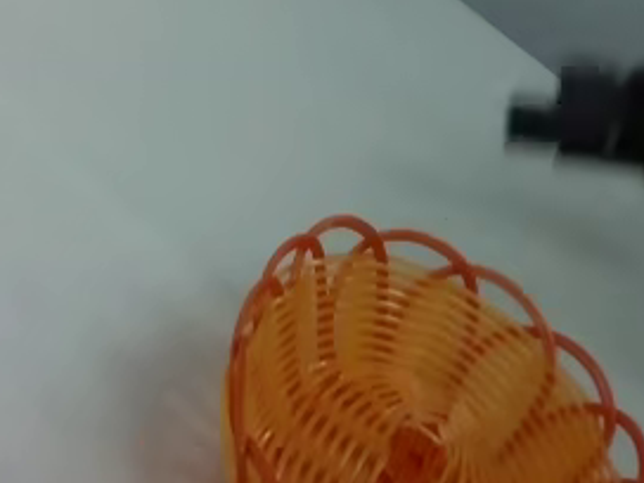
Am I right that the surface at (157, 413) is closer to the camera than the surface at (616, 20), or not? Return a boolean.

true

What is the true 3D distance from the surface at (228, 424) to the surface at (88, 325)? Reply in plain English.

I get 7.4 cm.

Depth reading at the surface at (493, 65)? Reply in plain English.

75.5 cm from the camera.

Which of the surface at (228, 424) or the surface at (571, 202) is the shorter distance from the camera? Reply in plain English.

The surface at (228, 424) is nearer the lens.

